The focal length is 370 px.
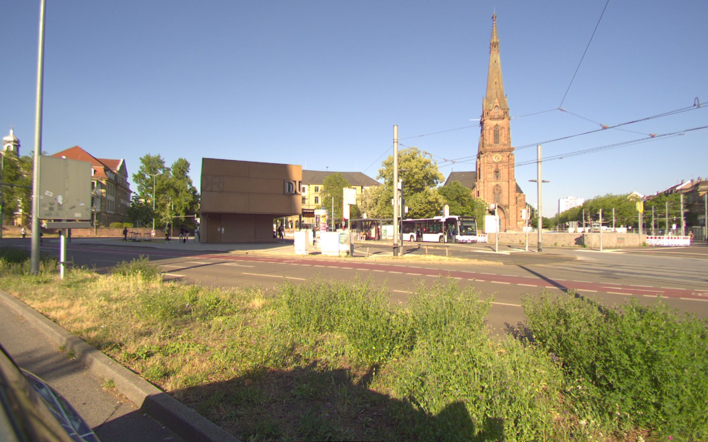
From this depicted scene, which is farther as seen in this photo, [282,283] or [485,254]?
[485,254]

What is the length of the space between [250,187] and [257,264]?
62.2 ft

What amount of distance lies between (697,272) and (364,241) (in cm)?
3638

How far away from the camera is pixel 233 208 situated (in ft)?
110

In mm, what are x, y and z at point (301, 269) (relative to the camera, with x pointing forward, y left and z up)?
(14443, 1862, -1882)

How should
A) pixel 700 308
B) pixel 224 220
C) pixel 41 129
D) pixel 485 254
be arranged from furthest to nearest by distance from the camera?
pixel 224 220 → pixel 485 254 → pixel 41 129 → pixel 700 308

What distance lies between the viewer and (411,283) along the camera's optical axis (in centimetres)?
1058

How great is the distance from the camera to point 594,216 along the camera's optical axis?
102 ft

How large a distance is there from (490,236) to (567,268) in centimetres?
3209

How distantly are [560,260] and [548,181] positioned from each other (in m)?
7.00

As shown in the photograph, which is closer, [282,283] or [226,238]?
[282,283]

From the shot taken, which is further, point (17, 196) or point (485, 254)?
point (17, 196)

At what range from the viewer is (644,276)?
12.8 meters

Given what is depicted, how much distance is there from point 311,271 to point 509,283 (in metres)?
6.57

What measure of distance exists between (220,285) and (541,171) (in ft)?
74.8

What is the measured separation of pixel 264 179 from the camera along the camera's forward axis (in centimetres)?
3458

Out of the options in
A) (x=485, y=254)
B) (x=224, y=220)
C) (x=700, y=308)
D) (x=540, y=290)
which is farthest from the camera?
(x=224, y=220)

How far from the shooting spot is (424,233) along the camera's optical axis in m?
42.2

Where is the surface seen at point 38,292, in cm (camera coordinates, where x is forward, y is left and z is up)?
(785, 661, -151)

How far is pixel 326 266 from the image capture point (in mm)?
15036

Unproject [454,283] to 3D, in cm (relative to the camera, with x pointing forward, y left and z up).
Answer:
(1062, -305, -177)

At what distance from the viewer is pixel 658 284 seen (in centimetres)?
1065

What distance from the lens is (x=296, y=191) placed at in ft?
117
